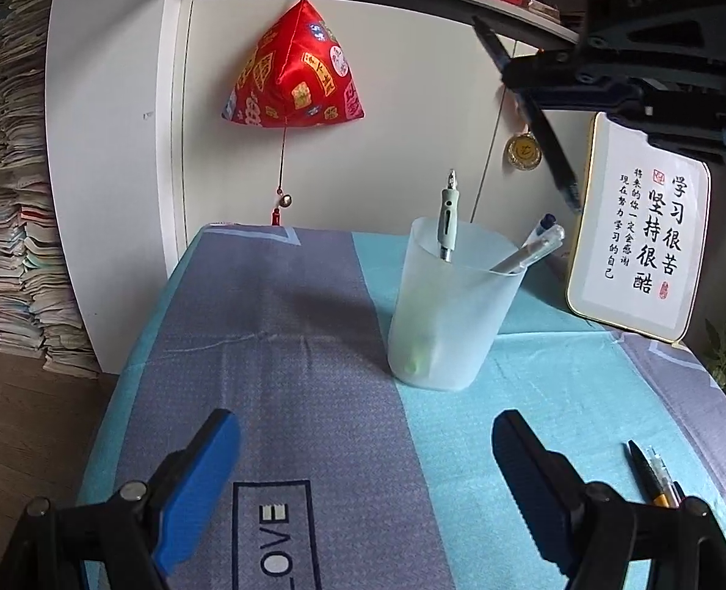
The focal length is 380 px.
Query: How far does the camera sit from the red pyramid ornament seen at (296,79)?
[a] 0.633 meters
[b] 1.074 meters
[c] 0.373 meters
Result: c
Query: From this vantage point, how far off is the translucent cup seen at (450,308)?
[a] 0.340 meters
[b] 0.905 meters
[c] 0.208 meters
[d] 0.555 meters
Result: c
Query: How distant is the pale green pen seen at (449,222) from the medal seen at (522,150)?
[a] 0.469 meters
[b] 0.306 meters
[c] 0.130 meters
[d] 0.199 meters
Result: a
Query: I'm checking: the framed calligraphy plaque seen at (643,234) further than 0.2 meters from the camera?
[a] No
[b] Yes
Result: b
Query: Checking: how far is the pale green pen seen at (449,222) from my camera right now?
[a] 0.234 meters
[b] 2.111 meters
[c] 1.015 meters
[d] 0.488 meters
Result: a
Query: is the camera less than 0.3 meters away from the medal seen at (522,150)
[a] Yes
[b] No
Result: b
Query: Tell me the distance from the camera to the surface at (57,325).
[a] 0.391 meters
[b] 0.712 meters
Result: b
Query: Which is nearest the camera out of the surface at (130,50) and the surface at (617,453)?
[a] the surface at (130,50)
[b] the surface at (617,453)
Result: b
